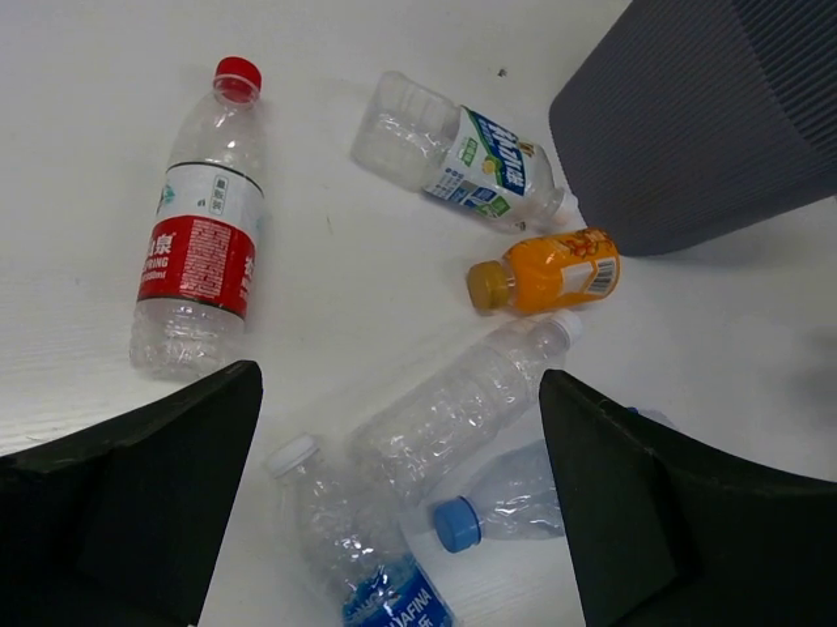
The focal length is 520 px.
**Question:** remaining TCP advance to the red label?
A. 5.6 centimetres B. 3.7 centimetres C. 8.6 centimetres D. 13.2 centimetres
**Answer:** D

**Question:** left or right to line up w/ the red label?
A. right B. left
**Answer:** B

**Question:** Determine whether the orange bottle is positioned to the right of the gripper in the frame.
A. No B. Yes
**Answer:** B

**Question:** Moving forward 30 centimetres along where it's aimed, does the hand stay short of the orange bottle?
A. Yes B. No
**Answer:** B

